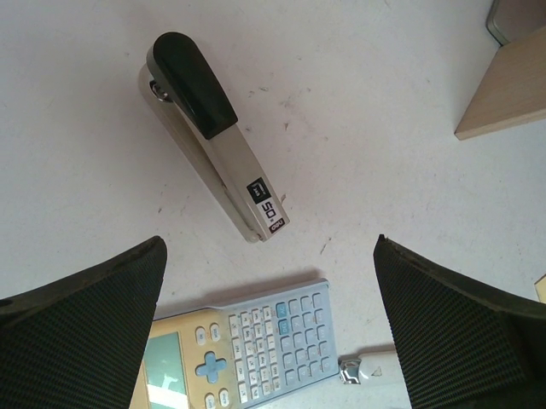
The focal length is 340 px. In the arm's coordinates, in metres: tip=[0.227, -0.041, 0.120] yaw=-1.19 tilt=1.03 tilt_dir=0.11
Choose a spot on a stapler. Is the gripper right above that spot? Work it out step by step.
Stapler: pixel (179, 84)
Spot straight below the gripper: (209, 241)
Error right in the image ≈ -0.033 m
Error up in the image ≈ 0.092 m
Image right, in the arm's axes = (cos(yaw), sin(yaw)) = (cos(-1.19), sin(-1.19)) = (0.372, -0.928)
Image up, in the arm's axes = (-sin(yaw), cos(yaw)) = (0.928, 0.372)
Move = error right * image right + error up * image up = -0.033 * (0.372, -0.928) + 0.092 * (0.928, 0.372) = (0.073, 0.065) m
Target = tip + move = (0.227, -0.041) + (0.073, 0.065) = (0.300, 0.024) m
Length of the move = sqrt(0.073^2 + 0.065^2) = 0.098 m
Lined up (within 0.02 m)? 0.098 >= 0.02, so no
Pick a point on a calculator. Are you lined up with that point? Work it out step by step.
Calculator: pixel (243, 353)
Spot straight below the gripper: (209, 241)
Error right in the image ≈ 0.023 m
Error up in the image ≈ -0.080 m
Image right, in the arm's axes = (cos(yaw), sin(yaw)) = (cos(-1.19), sin(-1.19)) = (0.372, -0.928)
Image up, in the arm's axes = (-sin(yaw), cos(yaw)) = (0.928, 0.372)
Move = error right * image right + error up * image up = 0.023 * (0.372, -0.928) + (-0.080) * (0.928, 0.372) = (-0.066, -0.051) m
Target = tip + move = (0.227, -0.041) + (-0.066, -0.051) = (0.161, -0.092) m
Length of the move = sqrt((-0.066)^2 + (-0.051)^2) = 0.083 m
Lined up (within 0.02 m)? 0.083 >= 0.02, so no
